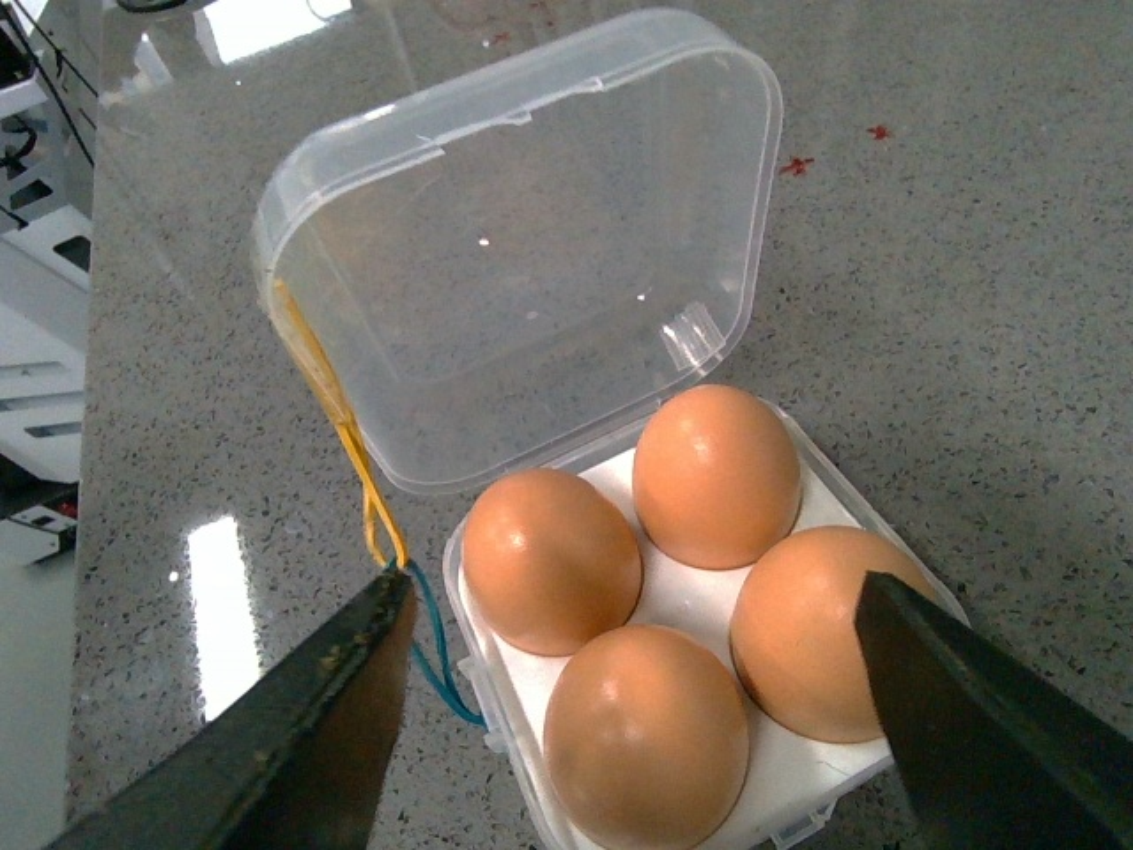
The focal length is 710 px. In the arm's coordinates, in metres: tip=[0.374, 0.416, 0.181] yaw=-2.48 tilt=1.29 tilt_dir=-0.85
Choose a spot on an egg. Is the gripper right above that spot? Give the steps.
Egg: pixel (647, 721)
Spot straight below the gripper: (650, 714)
Error right in the picture: about -0.001 m
Error up in the picture: about -0.001 m
Picture right, in the arm's axes = (cos(yaw), sin(yaw)) = (cos(-2.48), sin(-2.48)) = (-0.789, -0.614)
Picture up, in the arm's axes = (-sin(yaw), cos(yaw)) = (0.614, -0.789)
Move = error right * picture right + error up * picture up = -0.001 * (-0.789, -0.614) + (-0.001) * (0.614, -0.789) = (0.000, 0.001) m
New position = tip + move = (0.374, 0.416) + (0.000, 0.001) = (0.374, 0.417) m
Distance to move = sqrt(0.000^2 + 0.001^2) = 0.001 m
Lined up (within 0.02 m)? 0.001 < 0.02, so yes
